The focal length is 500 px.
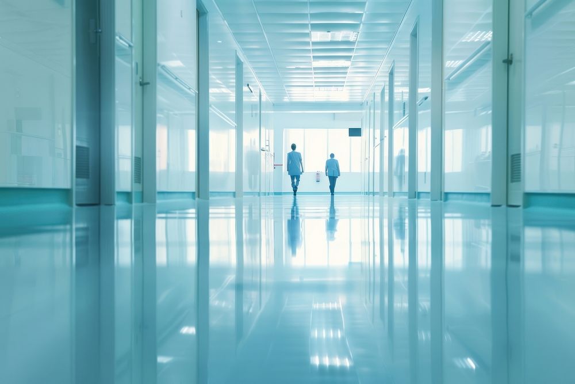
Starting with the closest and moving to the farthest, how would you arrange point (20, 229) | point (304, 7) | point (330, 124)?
point (20, 229) → point (304, 7) → point (330, 124)

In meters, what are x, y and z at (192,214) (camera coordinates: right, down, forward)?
(-0.82, 0.19, 4.33)

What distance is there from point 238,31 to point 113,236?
9997 millimetres

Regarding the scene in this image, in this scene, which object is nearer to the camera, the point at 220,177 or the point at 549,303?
the point at 549,303

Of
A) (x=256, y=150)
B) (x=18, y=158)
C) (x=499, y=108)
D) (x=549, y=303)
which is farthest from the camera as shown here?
(x=256, y=150)

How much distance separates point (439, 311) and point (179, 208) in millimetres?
4907

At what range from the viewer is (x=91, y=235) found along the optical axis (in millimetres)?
2227

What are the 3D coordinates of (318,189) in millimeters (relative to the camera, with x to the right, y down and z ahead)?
(1627, -149, 25969)

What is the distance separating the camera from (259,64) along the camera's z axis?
47.0 feet

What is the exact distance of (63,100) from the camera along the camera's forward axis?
4820 mm

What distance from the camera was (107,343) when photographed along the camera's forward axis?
63 cm

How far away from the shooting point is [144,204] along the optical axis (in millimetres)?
6395

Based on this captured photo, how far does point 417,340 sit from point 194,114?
847 cm

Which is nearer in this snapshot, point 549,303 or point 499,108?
point 549,303

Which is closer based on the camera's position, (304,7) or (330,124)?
(304,7)

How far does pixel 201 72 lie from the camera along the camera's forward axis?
938 cm

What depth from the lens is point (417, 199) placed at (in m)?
9.88

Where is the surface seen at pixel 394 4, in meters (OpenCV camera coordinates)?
(2.06, -3.60, 9.59)

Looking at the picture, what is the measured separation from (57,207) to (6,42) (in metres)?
1.57

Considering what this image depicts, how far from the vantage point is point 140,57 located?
6492 millimetres

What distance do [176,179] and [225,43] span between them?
4411 mm

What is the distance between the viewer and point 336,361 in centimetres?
57

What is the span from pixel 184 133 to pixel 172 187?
3.25 ft
